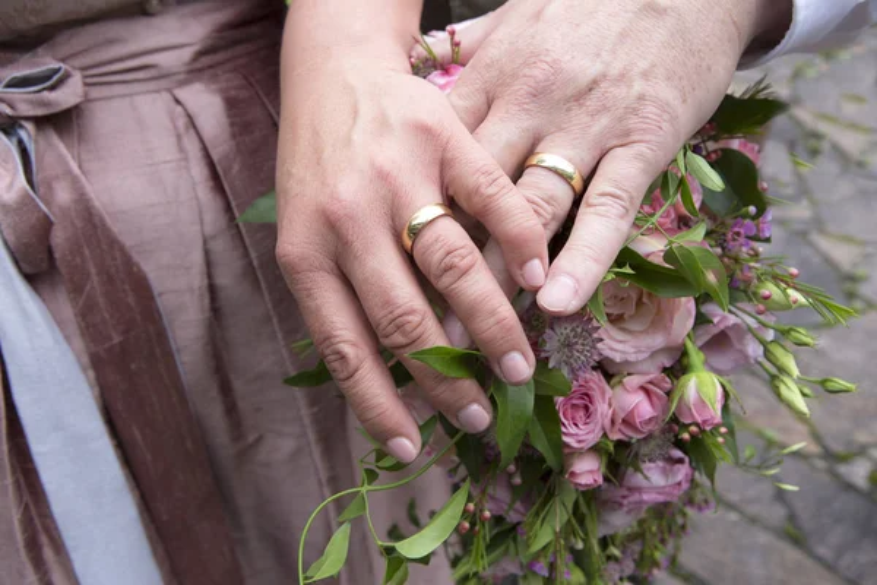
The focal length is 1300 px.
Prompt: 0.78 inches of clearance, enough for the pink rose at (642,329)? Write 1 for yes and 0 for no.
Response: 0

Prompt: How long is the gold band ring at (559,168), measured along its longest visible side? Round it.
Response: Somewhere around 1 inch.

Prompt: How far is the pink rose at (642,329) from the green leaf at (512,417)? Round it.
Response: About 3 inches.

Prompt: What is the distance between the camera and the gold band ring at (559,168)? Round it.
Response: It's about 20 inches away.

